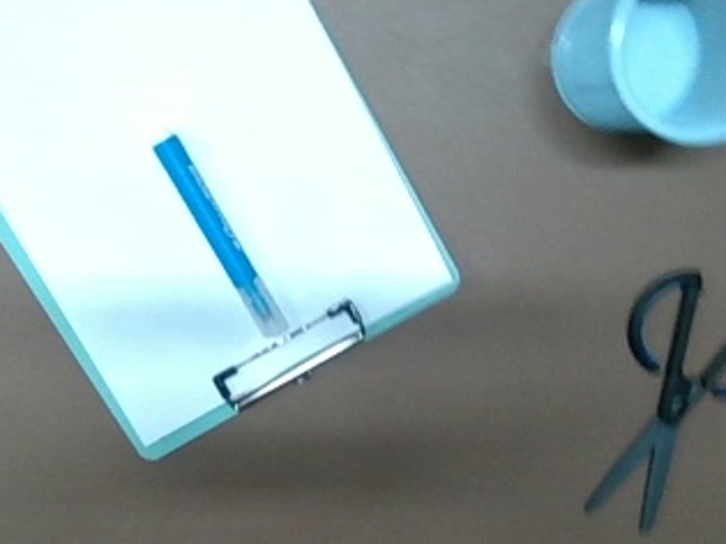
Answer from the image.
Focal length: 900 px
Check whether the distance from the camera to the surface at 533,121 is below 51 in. Yep.
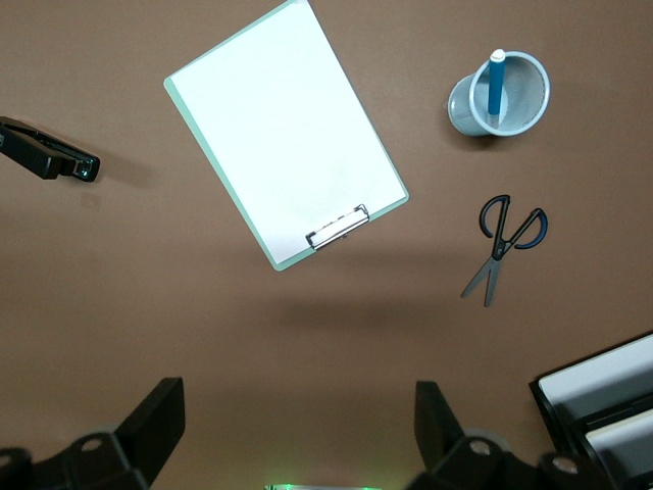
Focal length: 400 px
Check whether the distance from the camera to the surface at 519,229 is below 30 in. Yep.
